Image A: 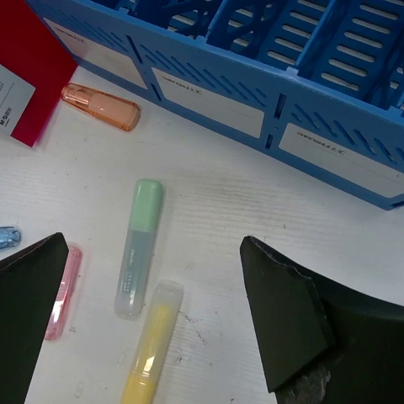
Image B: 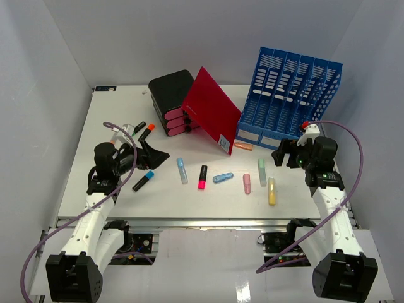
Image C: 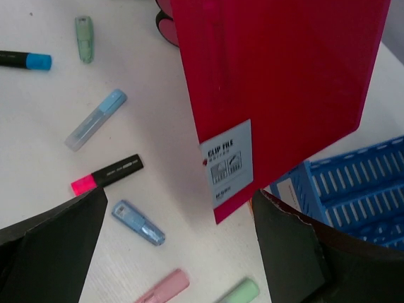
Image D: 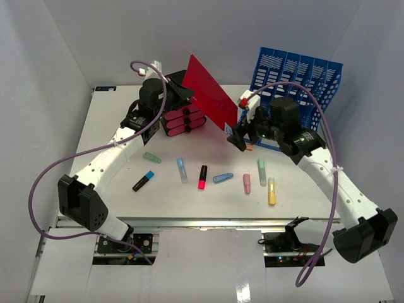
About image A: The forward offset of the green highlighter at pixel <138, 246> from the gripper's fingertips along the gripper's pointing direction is 0.07 m.
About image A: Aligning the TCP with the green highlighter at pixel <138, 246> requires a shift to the left.
